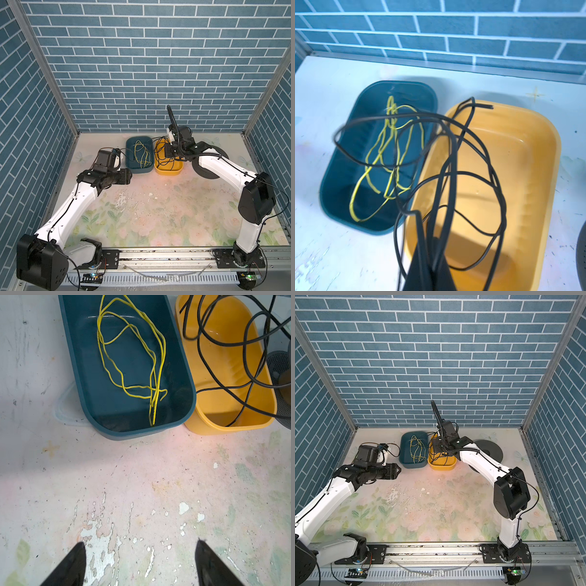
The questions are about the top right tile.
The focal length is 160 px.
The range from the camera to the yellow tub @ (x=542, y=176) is 24.3cm.
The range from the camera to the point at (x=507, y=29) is 31.9cm.
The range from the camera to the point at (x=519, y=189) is 27.3cm.
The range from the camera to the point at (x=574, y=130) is 30.0cm.
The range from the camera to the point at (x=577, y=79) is 35.1cm.
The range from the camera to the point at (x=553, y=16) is 28.4cm.
